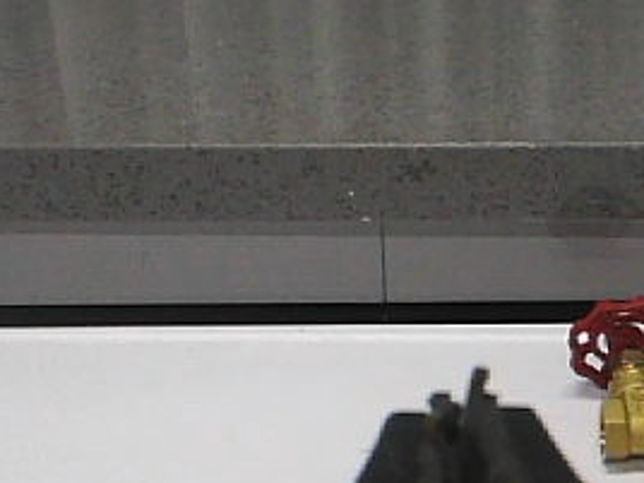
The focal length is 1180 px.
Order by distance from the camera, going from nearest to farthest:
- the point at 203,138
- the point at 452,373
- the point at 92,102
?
the point at 452,373
the point at 203,138
the point at 92,102

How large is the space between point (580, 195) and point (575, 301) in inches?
2.50

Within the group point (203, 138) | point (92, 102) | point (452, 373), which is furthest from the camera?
point (92, 102)

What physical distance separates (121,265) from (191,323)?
0.046 metres

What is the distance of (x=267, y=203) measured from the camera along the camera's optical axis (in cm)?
58.6

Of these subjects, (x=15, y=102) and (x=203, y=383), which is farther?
(x=15, y=102)

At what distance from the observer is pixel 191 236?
60.3 cm

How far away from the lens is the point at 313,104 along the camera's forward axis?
637mm

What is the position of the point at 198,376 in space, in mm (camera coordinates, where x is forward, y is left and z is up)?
(570, 58, -64)

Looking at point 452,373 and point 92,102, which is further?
point 92,102

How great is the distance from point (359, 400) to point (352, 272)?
0.086 meters

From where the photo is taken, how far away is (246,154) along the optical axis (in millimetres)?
575

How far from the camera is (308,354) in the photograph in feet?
1.914

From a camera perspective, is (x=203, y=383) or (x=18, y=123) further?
(x=18, y=123)

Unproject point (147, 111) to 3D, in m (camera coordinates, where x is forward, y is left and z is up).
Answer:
(0.641, 0.092, 0.069)

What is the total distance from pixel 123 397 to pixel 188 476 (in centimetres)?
7.8

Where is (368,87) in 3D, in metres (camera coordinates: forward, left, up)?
(0.670, -0.027, 0.088)

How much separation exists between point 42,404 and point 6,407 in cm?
1.6

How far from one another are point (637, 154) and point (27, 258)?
31.0cm

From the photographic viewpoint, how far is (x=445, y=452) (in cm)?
11.4

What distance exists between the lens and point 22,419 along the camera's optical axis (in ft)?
1.781

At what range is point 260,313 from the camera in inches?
24.41

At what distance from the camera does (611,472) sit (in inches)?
18.55
